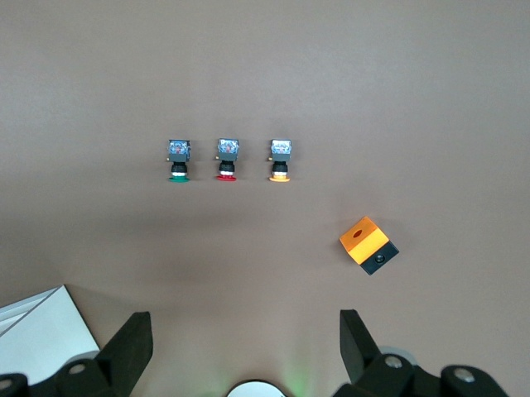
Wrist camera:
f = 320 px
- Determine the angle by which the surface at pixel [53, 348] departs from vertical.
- 5 deg
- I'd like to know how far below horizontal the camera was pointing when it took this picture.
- 76 deg
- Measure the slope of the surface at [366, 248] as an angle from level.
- 6 deg
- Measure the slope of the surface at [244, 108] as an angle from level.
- 0 deg
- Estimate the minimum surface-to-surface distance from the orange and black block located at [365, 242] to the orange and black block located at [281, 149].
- 6.1in
